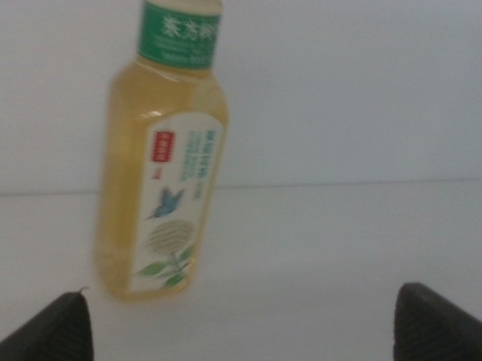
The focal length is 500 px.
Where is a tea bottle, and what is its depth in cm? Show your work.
Location: (163, 164)
Edges: (105, 144), (221, 155)
Span in pixels = sqrt((221 - 105)^2 + (155 - 144)^2) = 117 px
Actual span: about 6.4 cm
Distance = focal length * actual span / span in pixels = 500 * 6.4 / 117 = 27.4 cm
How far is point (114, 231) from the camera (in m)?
0.285
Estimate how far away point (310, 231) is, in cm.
44.7
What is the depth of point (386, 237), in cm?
46.6
